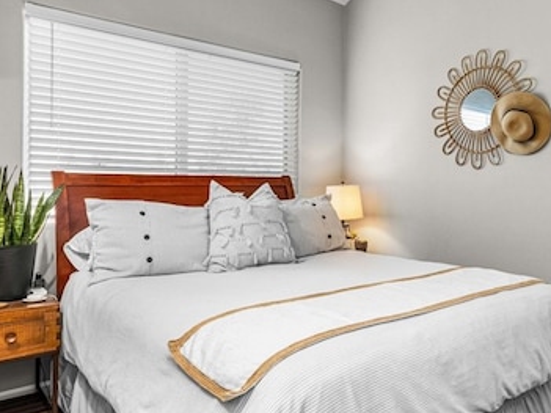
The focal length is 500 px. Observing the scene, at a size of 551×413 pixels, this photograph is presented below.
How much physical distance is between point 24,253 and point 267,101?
2.10 meters

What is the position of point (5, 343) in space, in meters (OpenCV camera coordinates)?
(-1.12, 0.58, 2.30)

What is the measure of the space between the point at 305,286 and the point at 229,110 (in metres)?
2.04

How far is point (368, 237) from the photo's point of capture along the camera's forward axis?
13.4ft

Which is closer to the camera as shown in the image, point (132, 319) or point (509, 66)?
point (132, 319)

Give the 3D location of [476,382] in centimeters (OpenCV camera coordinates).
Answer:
(62, 55, 146)

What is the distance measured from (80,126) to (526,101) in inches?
103

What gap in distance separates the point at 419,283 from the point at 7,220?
1.84 m

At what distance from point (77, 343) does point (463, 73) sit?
108 inches

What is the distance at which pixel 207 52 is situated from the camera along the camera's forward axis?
3.63 meters

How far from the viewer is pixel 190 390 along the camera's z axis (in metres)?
1.42

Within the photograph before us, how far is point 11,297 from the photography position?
2.41 metres

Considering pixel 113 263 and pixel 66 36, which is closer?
pixel 113 263

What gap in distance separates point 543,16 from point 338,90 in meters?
1.83

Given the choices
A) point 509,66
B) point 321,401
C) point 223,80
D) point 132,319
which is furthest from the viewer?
point 223,80

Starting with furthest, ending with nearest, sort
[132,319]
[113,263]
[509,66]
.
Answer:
[509,66], [113,263], [132,319]

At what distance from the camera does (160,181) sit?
327 centimetres

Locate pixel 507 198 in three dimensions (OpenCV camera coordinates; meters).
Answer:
(1.45, -0.05, 2.98)

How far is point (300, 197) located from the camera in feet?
13.4

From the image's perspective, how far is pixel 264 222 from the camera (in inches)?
109

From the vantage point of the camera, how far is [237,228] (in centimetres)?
266

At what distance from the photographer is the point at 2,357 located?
229cm

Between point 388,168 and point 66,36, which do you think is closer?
point 66,36
